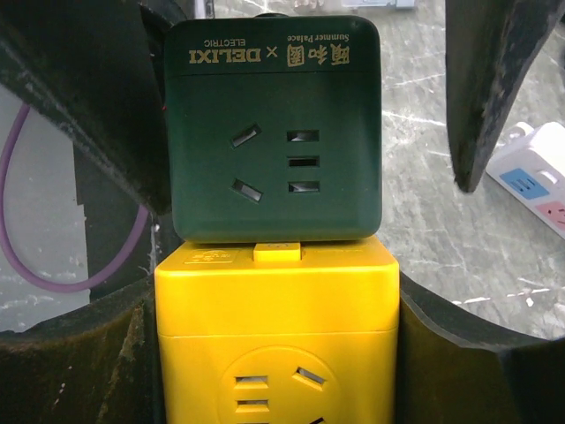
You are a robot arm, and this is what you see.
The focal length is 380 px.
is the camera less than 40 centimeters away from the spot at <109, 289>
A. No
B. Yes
B.
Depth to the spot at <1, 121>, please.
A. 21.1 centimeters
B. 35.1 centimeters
B.
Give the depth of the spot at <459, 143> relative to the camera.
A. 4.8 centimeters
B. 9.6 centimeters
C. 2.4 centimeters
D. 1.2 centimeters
B.
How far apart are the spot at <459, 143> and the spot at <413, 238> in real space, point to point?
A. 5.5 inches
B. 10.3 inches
B.
